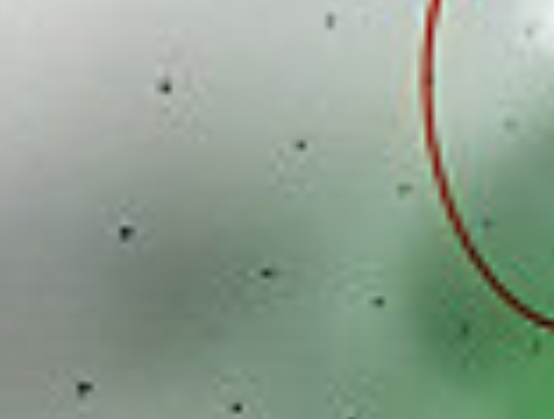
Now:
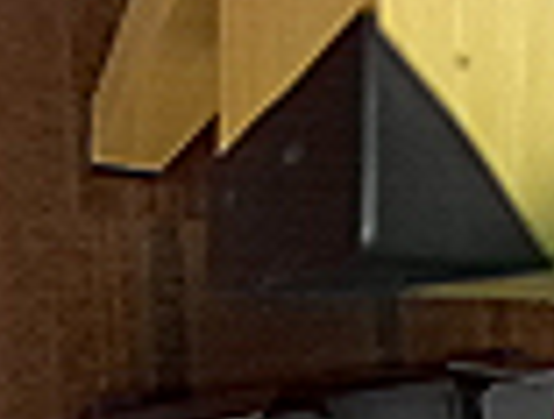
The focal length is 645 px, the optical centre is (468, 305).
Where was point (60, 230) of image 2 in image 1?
out of view
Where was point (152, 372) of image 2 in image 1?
out of view
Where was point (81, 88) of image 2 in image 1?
out of view
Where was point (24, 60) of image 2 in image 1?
out of view
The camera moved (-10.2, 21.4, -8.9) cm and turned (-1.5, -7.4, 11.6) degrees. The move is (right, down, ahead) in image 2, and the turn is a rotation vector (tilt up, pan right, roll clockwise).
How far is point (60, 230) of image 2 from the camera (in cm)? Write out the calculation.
In image 1: out of view, so can't triangulate
Depth by eye ~ 79.0 cm
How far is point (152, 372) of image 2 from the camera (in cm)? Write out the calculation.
In image 1: out of view, so can't triangulate
Depth by eye ~ 83.6 cm
